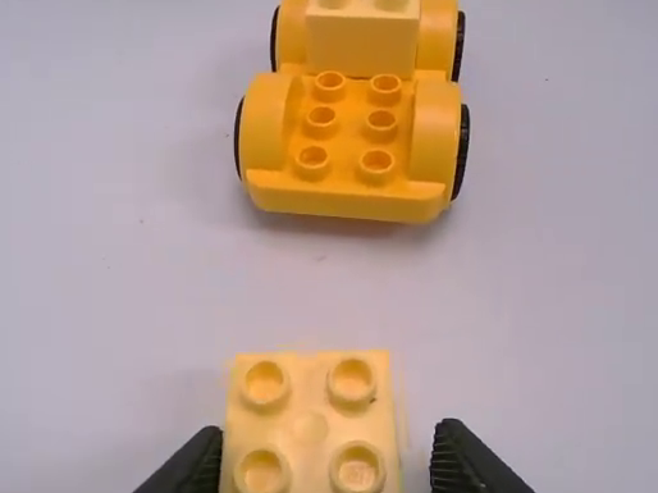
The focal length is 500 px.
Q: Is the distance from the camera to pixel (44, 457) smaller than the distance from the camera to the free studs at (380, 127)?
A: yep
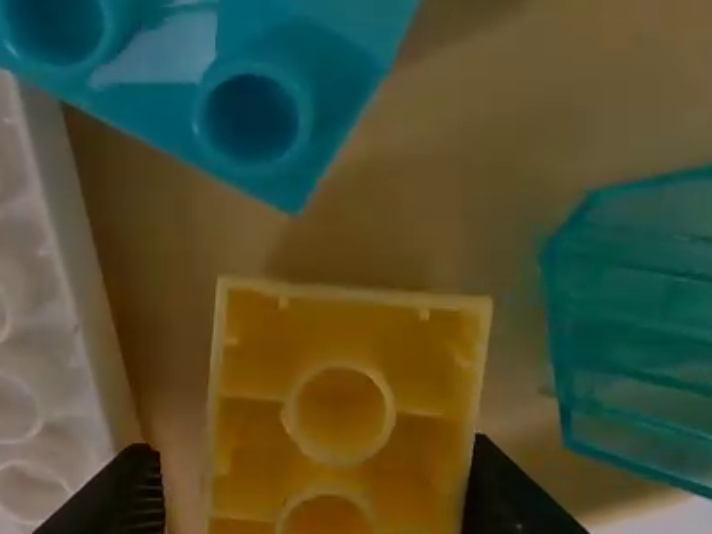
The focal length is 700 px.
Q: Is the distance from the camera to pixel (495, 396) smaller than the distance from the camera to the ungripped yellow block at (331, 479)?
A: nope
